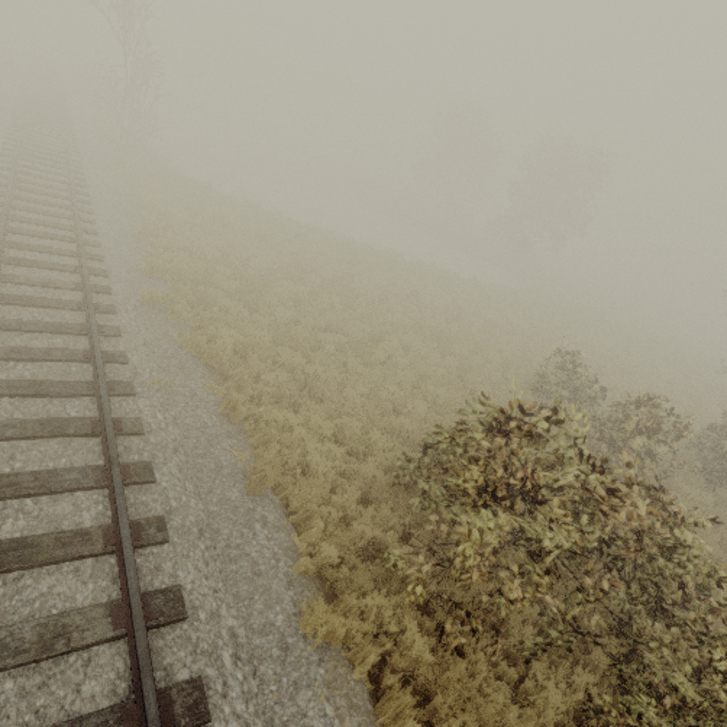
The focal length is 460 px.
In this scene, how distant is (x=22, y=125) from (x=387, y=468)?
23.3 meters

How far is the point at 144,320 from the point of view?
10.6 metres

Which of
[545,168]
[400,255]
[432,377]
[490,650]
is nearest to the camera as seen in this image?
[490,650]

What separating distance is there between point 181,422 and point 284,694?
4.61 m

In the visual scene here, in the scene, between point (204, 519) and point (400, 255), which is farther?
point (400, 255)

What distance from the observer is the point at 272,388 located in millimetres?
10323

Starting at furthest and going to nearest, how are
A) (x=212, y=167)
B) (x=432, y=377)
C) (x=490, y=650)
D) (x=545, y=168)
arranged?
(x=545, y=168), (x=212, y=167), (x=432, y=377), (x=490, y=650)

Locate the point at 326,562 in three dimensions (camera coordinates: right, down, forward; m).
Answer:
(-0.53, 3.01, 7.01)

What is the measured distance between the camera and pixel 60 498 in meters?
5.83

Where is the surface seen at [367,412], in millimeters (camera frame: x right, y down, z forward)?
(113, 1075, 10211)

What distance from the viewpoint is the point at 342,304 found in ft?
54.0

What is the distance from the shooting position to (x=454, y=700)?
534 centimetres

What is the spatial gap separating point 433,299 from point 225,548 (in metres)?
17.8

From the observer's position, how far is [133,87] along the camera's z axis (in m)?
27.3

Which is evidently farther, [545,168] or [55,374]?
[545,168]

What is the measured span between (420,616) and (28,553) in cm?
472

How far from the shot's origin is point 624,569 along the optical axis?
642cm

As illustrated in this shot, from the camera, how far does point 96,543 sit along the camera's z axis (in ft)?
17.7

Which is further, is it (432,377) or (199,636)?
(432,377)

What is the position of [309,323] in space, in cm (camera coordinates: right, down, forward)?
(-155, -116, 1379)
